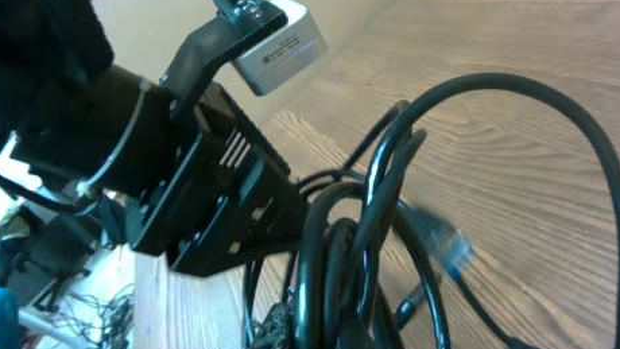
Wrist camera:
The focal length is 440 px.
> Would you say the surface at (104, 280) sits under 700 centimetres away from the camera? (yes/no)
yes
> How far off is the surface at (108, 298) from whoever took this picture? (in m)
2.996 metres
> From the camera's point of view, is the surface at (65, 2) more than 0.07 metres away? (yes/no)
yes
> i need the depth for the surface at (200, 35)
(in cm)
21.3 centimetres
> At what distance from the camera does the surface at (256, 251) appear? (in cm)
22.3 centimetres
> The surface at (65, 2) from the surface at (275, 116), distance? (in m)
0.779 metres
